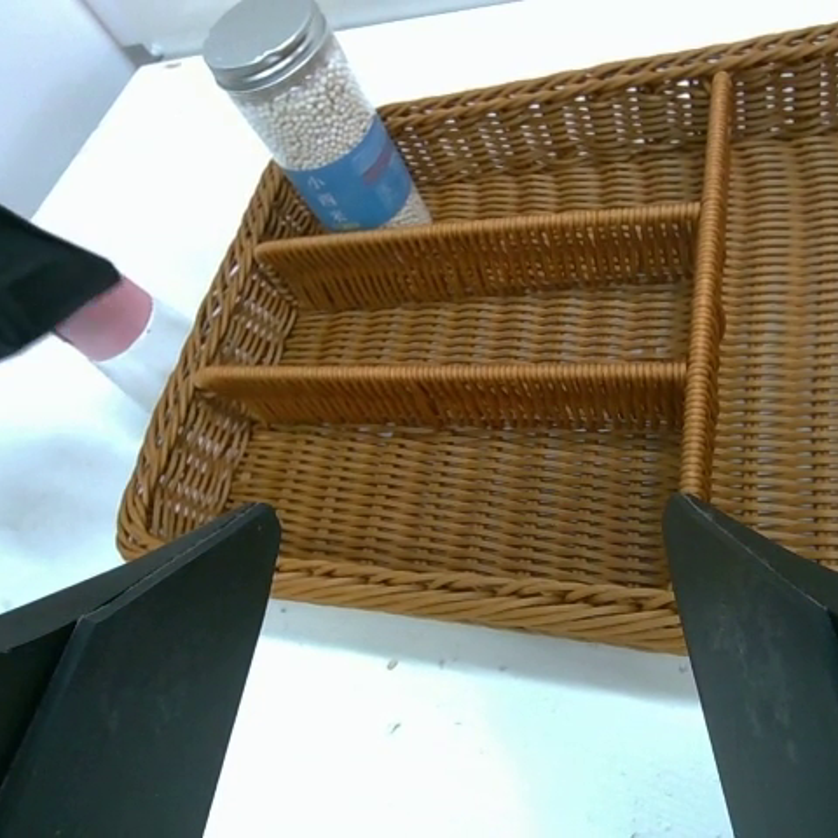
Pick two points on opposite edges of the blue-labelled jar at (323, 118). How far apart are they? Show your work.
Physical size ≈ 5.4 cm
Endpoints: (269, 148), (364, 96)
Apparent size = √((364 − 269)² + (148 − 96)²) = 108 px
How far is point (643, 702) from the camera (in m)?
0.27
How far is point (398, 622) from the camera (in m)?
0.32
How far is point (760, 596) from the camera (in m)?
0.10
